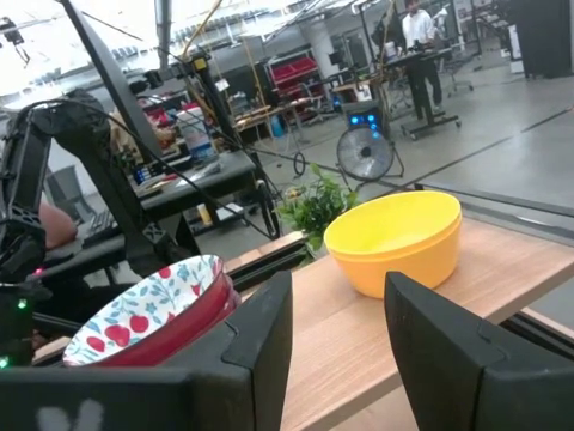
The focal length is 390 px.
The estimated depth of the floral mini bowl located at (158, 314) from the camera is 33.0 cm.
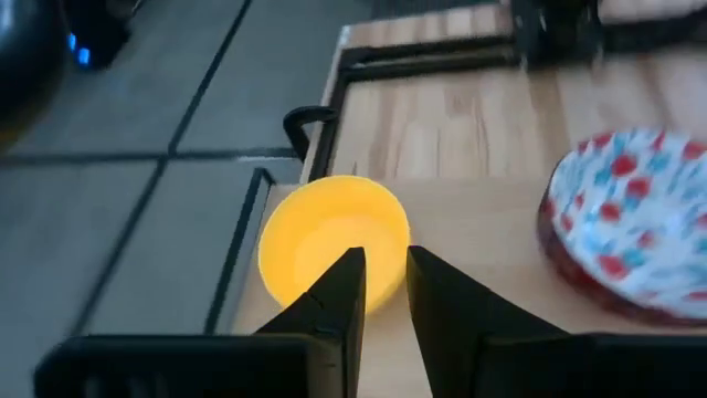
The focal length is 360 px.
The estimated depth of the yellow bowl located at (331, 238) from the camera is 31.6 cm.
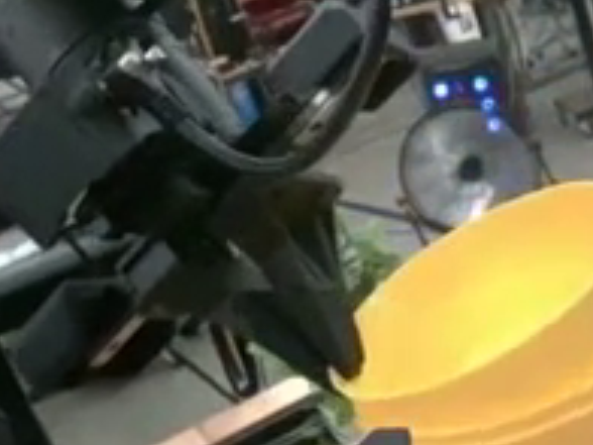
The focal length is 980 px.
The estimated depth of the surface at (282, 98) from the camera is 34.0 cm.
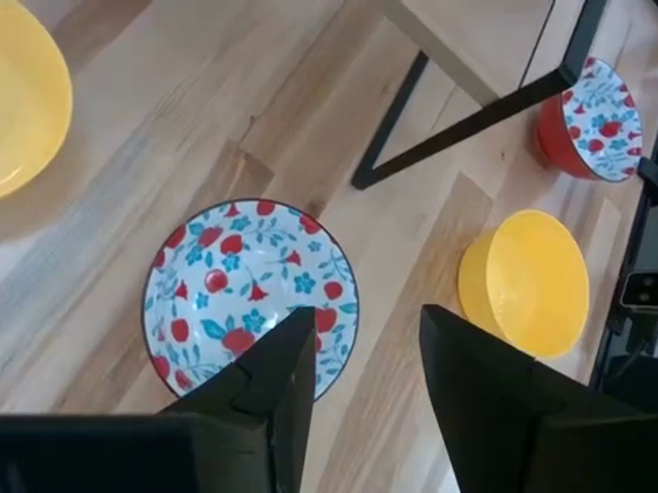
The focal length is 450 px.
The estimated depth of the floral bowl located at (250, 304) from the camera is 28.0 cm.
